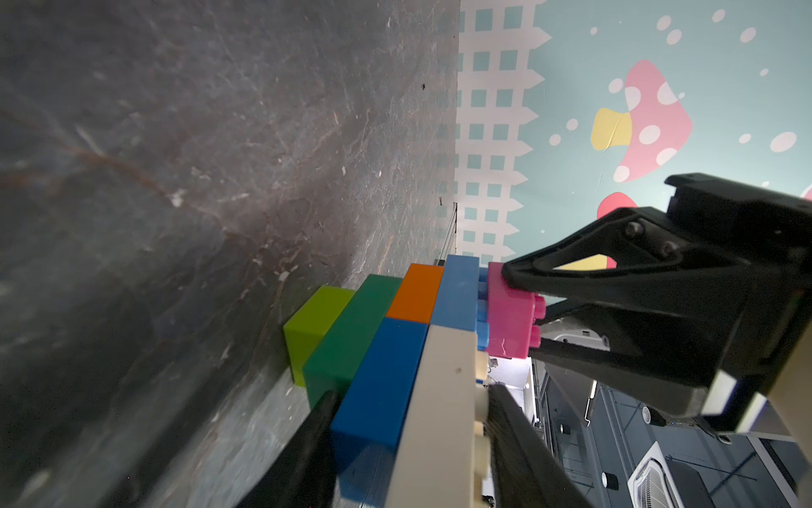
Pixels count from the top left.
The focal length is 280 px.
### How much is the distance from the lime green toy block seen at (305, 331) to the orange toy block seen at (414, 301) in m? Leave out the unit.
0.048

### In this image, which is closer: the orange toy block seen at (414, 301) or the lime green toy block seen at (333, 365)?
lime green toy block

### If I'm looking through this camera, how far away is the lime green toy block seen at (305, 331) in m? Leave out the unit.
0.115

